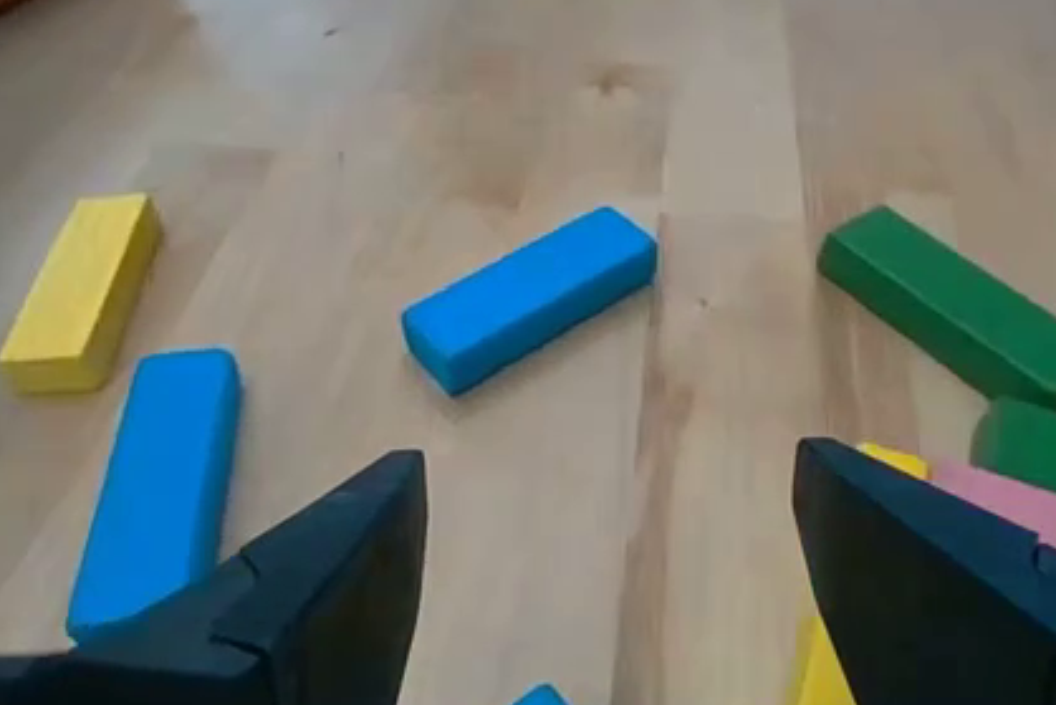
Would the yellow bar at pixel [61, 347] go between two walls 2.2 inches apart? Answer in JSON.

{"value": true}

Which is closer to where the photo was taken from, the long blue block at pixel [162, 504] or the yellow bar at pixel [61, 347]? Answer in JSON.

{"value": "long blue block"}

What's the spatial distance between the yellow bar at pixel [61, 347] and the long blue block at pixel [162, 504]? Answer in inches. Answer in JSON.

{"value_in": 2.6}

